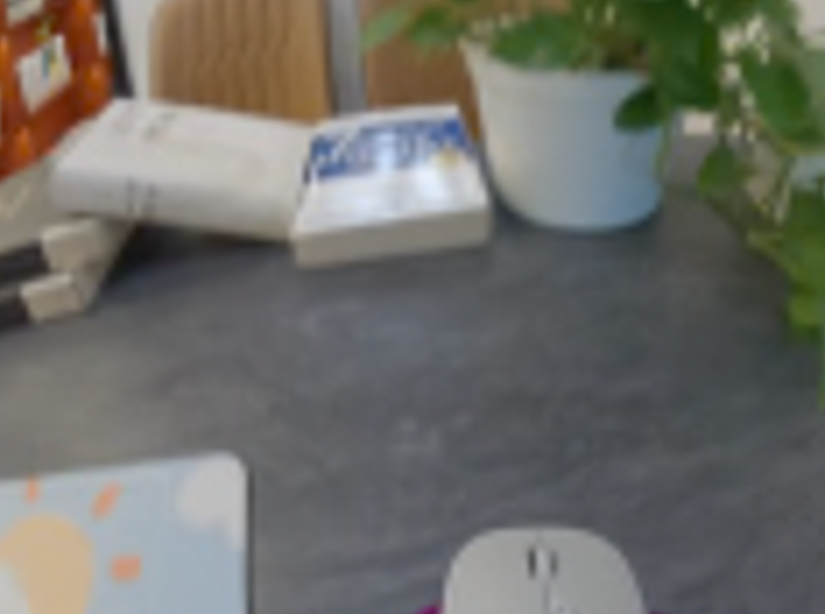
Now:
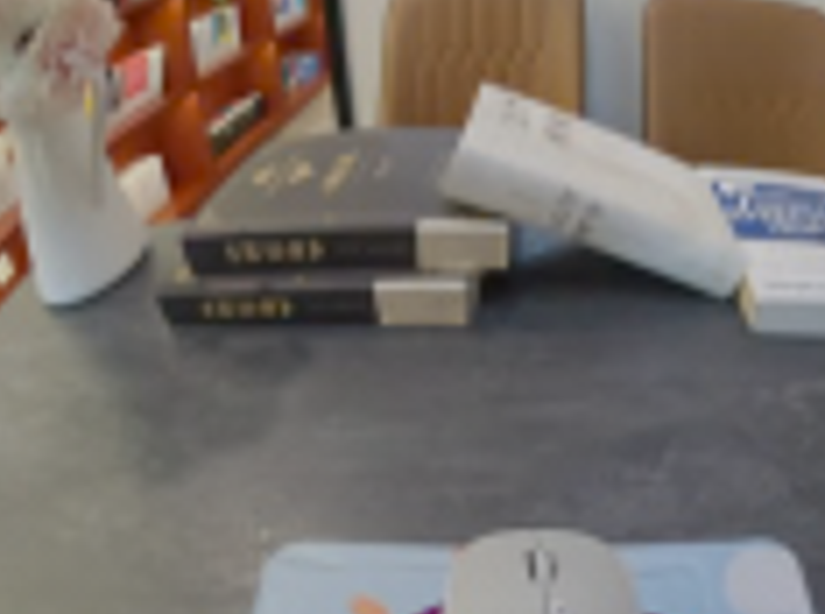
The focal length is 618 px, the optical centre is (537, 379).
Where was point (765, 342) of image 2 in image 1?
[313, 273]
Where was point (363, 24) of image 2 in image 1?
[138, 41]
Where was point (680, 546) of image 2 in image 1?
[158, 465]
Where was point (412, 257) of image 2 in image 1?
[45, 262]
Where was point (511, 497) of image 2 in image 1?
[66, 439]
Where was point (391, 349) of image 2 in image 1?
[36, 338]
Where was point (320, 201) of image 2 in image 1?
[0, 229]
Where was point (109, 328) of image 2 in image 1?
out of view
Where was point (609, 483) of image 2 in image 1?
[129, 419]
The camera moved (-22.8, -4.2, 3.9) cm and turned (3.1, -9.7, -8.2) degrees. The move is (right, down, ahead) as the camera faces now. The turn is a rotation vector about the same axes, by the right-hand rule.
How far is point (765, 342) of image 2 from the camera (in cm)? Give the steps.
Same point in image 1: (313, 273)
Lens distortion: too large to triangulate
Depth ≈ 39.0 cm
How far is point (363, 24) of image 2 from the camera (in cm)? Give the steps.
Same point in image 1: (138, 41)
Lens distortion: too large to triangulate
Depth ≈ 120.4 cm
